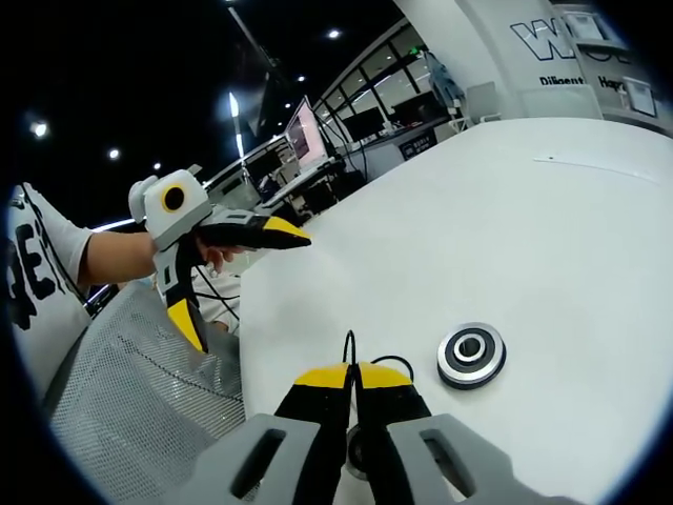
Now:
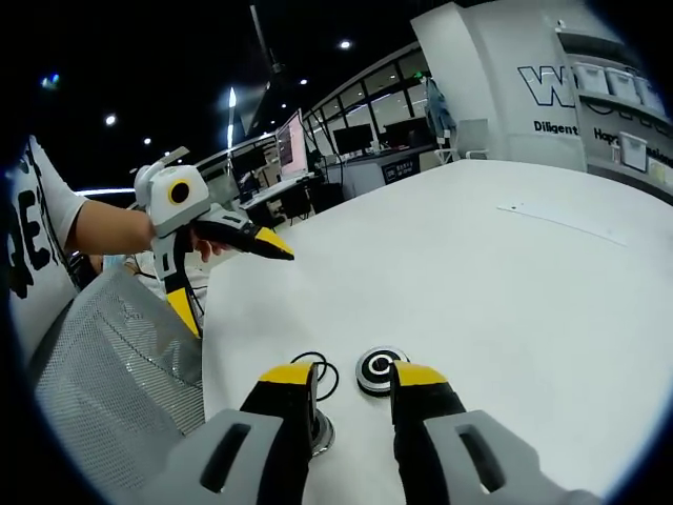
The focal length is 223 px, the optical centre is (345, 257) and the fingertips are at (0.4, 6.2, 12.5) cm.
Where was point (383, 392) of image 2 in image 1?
[474, 381]
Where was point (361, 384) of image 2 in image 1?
[444, 375]
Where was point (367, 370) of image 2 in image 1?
[452, 357]
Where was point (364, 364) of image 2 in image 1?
[447, 349]
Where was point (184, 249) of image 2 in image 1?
[195, 261]
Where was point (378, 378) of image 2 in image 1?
[466, 365]
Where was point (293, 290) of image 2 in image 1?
[327, 282]
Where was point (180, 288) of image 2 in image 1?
[181, 300]
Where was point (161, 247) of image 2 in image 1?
[162, 261]
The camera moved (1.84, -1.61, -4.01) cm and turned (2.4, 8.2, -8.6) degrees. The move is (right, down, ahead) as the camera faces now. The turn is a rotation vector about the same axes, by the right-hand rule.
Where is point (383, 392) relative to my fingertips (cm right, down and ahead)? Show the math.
Match in image 1: (474, 381)
Lens distortion: too large to triangulate
Depth: about 14.4 cm
Right of the camera: about 2.8 cm
Down from the camera: about 10.2 cm
Offset = (right, down, depth) - fingertips = (2.8, 10.2, 14.4) - (0.4, 6.2, 12.5) = (2.4, 4.0, 1.9) cm
If I closed now, would that point be between the fingertips? no
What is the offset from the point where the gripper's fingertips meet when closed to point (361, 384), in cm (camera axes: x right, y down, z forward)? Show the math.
Match in image 1: (444, 375)
Lens distortion: too large to triangulate
Depth: about 15.2 cm
Right of the camera: about 1.2 cm
Down from the camera: about 9.8 cm
Offset = (right, down, depth) - fingertips = (1.2, 9.8, 15.2) - (0.4, 6.2, 12.5) = (0.8, 3.6, 2.7) cm
If I closed now, would that point be between the fingertips? no
